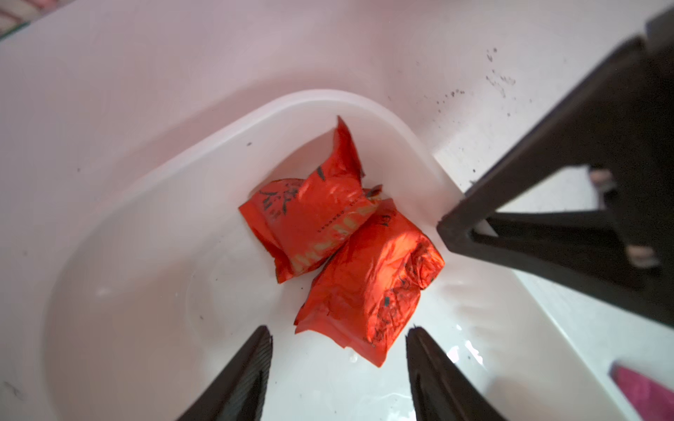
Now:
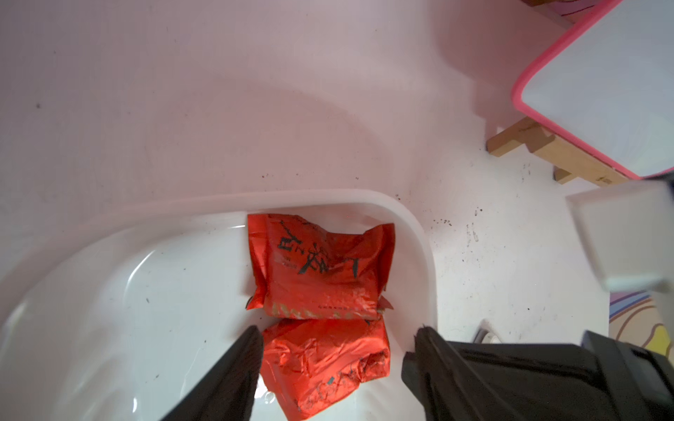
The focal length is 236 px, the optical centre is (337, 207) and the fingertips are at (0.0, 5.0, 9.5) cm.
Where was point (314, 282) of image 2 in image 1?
[300, 212]
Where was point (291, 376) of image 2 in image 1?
[345, 318]
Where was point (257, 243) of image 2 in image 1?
[257, 224]
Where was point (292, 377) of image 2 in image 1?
[346, 318]
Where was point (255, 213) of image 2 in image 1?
[244, 203]
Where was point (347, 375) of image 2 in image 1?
[401, 288]
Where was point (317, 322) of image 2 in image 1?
[339, 254]
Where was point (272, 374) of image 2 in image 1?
[335, 326]
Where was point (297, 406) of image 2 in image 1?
[370, 343]
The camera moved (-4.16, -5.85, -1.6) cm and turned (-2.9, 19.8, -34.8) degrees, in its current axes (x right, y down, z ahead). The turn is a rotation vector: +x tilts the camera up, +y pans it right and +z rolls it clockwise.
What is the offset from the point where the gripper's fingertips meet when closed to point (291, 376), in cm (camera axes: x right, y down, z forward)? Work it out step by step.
Match in image 1: (345, 318)
Lens distortion: small
With the camera's turn undone = (345, 318) rotated by (2.9, -19.8, 34.8) degrees = (199, 273)
Disparity in y = 273 - 376 = -103 px
Pixels from centre = 273 - 207 = 66 px
Depth = (focal length × move down - pixels from centre × move ahead) / disparity = (236 × (-5.85) - 66 × (-1.6)) / (-103) = (-1380.6 - (-105.6)) / (-103) = -1275 / (-103) = 12.4 cm
Right of the camera ≈ -2.4 cm
Down from the camera ≈ 8.4 cm
Offset = (right, down, depth) - fingertips = (-2.4, 8.4, 12.4) - (0.0, 5.0, 9.5) = (-2.4, 3.4, 2.9) cm
Would closing now pinch that exact spot? no
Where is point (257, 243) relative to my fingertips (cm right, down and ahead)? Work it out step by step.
Match in image 1: (257, 224)
Lens distortion: small
With the camera's turn undone = (257, 224) rotated by (2.9, -19.8, 34.8) degrees = (164, 128)
Disparity in y = 128 - 243 = -115 px
Pixels from centre = 128 - 207 = -79 px
Depth = (focal length × move down - pixels from centre × move ahead) / disparity = (236 × (-5.85) - (-79) × (-1.6)) / (-115) = (-1380.6 - 126.4) / (-115) = -1507 / (-115) = 13.1 cm
Right of the camera = (x - centre x) × depth / focal length = (257 - 337) × 13.1 / 236 = -4.4 cm
Down from the camera = (y - centre y) × depth / focal length = (243 - 207) × 13.1 / 236 = 2.0 cm
Offset = (right, down, depth) - fingertips = (-4.4, 2.0, 13.1) - (0.0, 5.0, 9.5) = (-4.4, -3.0, 3.6) cm
Would closing now pinch that exact spot? no
